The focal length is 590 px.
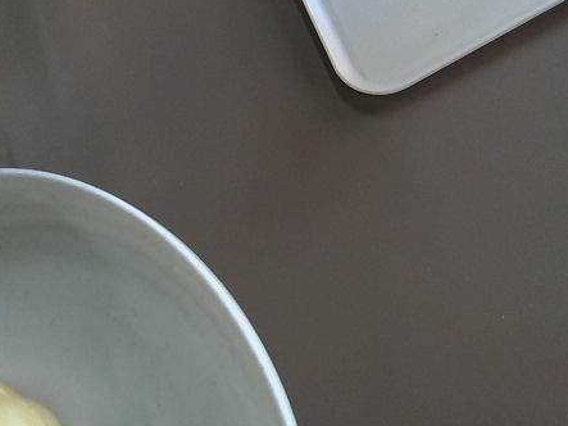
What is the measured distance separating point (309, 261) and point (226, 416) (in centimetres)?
22.4

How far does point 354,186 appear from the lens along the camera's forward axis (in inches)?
15.28

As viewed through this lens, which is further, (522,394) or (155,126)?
(155,126)

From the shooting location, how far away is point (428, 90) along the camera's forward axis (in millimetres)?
376

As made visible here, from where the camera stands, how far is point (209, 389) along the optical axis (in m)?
0.177

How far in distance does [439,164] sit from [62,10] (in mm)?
338

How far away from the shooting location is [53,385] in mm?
202

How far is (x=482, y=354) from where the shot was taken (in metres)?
0.351

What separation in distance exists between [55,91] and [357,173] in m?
0.269

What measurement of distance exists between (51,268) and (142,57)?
0.978ft

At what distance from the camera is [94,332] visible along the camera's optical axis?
196mm

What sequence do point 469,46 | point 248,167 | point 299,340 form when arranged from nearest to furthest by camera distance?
1. point 469,46
2. point 299,340
3. point 248,167

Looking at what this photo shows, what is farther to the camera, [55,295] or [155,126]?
[155,126]

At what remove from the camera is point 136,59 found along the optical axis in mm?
461

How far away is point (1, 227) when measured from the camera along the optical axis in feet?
0.641

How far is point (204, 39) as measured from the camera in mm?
440

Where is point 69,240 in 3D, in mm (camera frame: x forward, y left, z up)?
(190, 70, -9)

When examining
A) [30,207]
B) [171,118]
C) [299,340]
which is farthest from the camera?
[171,118]

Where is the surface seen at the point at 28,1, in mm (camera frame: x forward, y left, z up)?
(508, 221, 183)

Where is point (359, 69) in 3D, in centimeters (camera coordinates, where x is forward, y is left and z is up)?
(39.2, -4.9, 9.4)

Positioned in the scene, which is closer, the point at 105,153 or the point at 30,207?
the point at 30,207

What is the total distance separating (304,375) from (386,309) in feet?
0.230

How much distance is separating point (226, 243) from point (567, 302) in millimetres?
217
